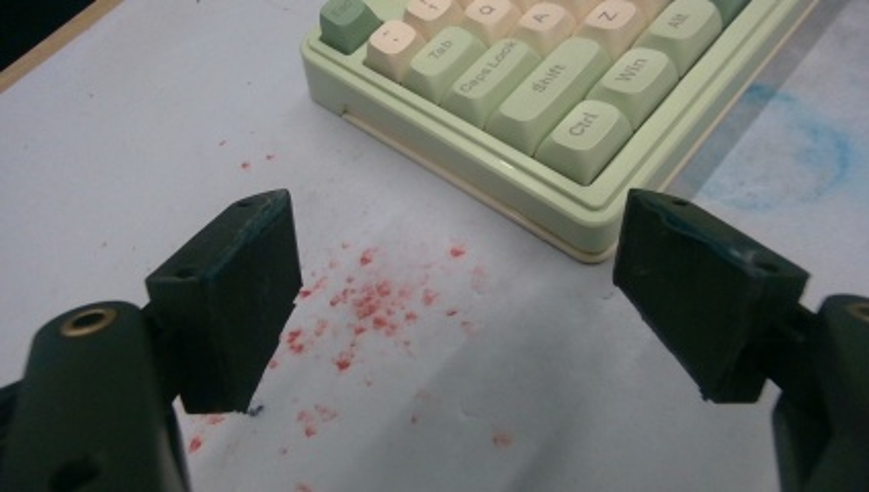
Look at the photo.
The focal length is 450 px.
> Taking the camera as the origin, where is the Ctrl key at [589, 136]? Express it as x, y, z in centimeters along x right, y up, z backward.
(4.1, 3.0, -11.9)
